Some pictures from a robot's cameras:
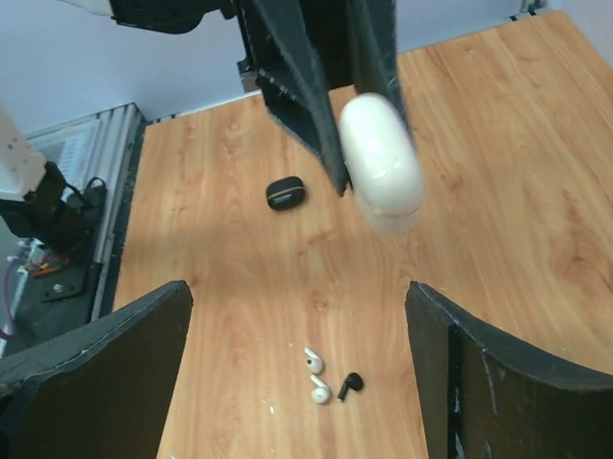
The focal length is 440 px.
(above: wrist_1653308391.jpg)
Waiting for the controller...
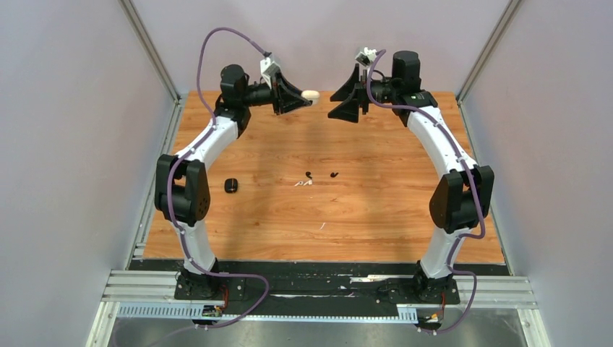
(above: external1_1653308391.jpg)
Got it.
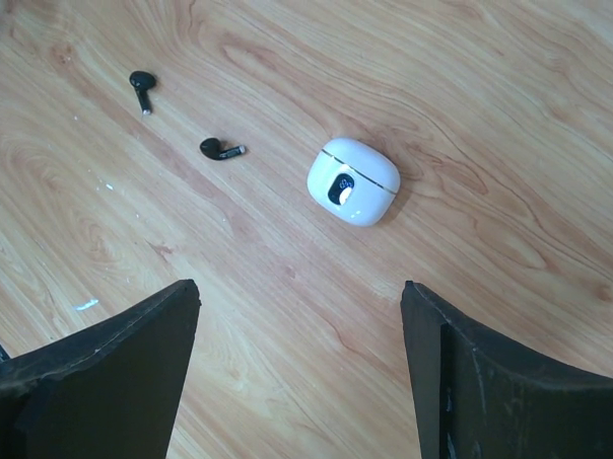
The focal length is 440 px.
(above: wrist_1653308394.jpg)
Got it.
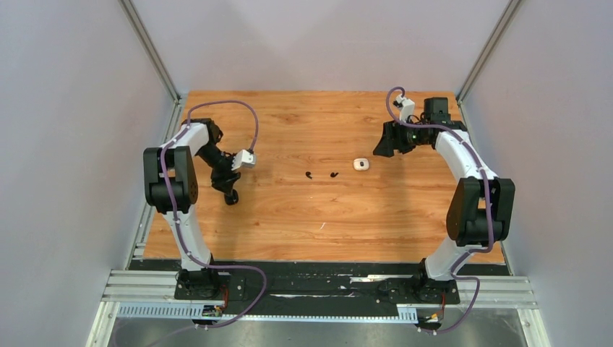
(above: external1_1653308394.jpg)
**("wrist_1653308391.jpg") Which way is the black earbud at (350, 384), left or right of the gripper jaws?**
right

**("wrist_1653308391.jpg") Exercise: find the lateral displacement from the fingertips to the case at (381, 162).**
right by 1.2 inches

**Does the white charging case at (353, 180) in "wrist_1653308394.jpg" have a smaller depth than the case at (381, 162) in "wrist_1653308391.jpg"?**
no

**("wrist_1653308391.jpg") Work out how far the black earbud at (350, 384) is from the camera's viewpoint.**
about 17.0 inches

